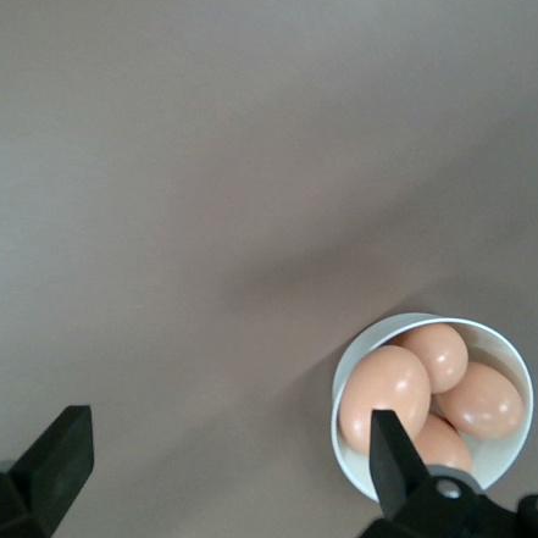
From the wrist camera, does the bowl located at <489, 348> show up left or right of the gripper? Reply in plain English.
right
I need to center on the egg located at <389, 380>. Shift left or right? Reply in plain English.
right
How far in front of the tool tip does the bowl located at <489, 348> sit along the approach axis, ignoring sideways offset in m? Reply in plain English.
Roughly 0.11m ahead of the tips.
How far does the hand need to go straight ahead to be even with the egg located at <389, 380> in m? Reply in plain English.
0.07m ahead.
